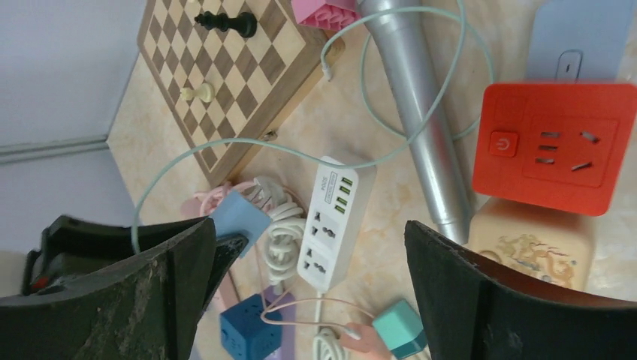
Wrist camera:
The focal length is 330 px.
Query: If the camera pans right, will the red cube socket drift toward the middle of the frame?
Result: Yes.
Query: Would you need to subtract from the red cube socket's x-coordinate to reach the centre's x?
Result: Yes.
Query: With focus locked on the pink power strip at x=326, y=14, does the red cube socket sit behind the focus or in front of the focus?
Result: In front of the focus.
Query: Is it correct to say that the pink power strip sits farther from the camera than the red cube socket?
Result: Yes.
